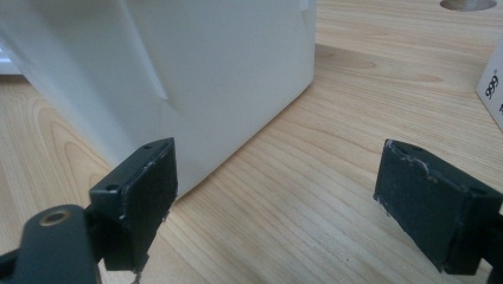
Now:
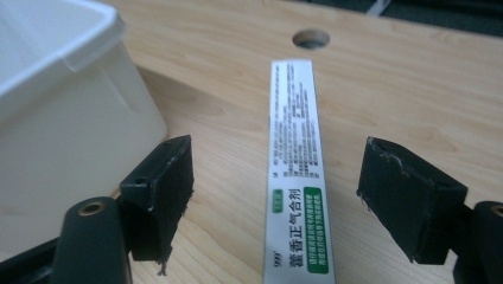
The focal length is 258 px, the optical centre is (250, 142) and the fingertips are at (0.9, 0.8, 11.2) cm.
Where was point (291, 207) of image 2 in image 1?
out of view
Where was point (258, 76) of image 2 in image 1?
[409, 35]
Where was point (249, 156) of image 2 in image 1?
[439, 106]
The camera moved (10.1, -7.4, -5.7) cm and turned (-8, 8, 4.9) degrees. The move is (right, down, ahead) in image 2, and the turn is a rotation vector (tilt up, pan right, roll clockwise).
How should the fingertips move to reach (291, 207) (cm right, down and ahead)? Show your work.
Match in image 1: out of view, so can't triangulate
Estimated depth ~ 11.3 cm
Right of the camera = (x - centre x) * depth / focal length = (291 - 250) * 11.3 / 258 = 1.8 cm
Down from the camera = (y - centre y) * depth / focal length = (207 - 142) * 11.3 / 258 = 2.8 cm
Offset = (right, down, depth) - fingertips = (1.8, 2.8, 11.3) - (0.9, 0.8, 11.2) = (0.9, 2.0, 0.1) cm
Between the fingers? no
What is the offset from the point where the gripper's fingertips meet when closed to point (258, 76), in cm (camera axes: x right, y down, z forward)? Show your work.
Match in image 1: (409, 35)
Lens distortion: small
With the camera's turn undone = (409, 35) rotated by (8, -8, -4.9) degrees = (361, -12)
Parallax in x = 361 - 258 = 103 px
Pixels from centre = 361 - 250 = 111 px
Depth = (focal length * move right - pixels from centre * move ahead) / parallax = (258 * 10.1 - 111 * (-5.7)) / 103 = (2605.8 - (-632.7)) / 103 = 3238.5 / 103 = 31.4 cm
Right of the camera = (x - centre x) * depth / focal length = (258 - 250) * 31.4 / 258 = 1.0 cm
Down from the camera = (y - centre y) * depth / focal length = (76 - 142) * 31.4 / 258 = -8.0 cm
Offset = (right, down, depth) - fingertips = (1.0, -8.0, 31.4) - (0.9, 0.8, 11.2) = (0.1, -8.8, 20.2) cm
Between the fingers? no
